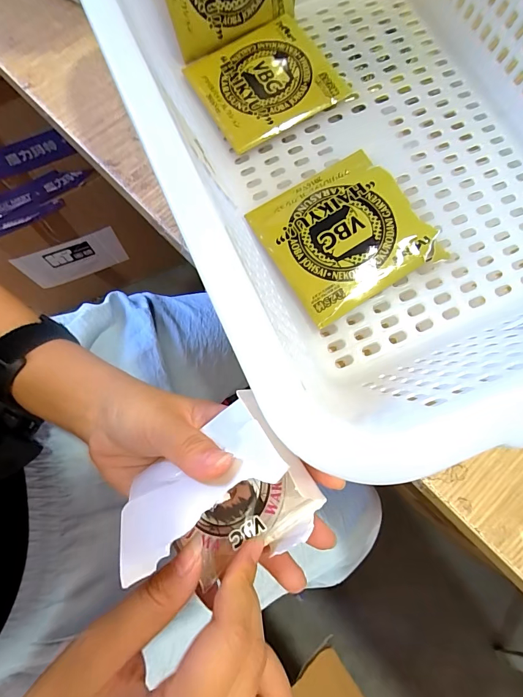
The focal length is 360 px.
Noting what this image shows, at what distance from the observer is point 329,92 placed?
0.242m

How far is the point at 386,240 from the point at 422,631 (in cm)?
100.0

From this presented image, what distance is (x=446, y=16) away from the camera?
254 millimetres

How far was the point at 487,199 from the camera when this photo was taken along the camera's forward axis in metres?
0.228

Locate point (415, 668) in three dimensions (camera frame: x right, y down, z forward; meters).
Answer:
(0.345, 0.717, 0.806)

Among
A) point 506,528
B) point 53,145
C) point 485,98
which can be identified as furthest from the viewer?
point 53,145

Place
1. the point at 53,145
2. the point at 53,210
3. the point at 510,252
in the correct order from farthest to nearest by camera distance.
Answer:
1. the point at 53,210
2. the point at 53,145
3. the point at 510,252

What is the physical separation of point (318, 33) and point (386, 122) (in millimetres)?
90

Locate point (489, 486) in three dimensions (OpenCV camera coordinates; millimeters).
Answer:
(131, 79, 207)

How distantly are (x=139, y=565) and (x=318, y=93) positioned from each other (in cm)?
28.9

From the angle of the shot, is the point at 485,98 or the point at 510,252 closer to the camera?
the point at 510,252

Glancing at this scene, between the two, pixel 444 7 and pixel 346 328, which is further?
pixel 444 7

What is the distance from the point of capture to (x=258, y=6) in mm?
250

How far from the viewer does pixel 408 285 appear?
0.219 metres

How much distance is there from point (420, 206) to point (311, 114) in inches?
3.83

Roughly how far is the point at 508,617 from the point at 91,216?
125.8 cm

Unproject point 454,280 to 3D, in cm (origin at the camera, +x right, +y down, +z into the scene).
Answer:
(11.7, -4.1, 21.8)

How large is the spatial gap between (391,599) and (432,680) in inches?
6.41

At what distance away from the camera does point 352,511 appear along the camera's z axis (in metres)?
0.428

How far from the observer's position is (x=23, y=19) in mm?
305

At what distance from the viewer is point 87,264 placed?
824mm

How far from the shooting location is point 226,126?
0.247m

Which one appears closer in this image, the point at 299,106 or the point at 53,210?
the point at 299,106
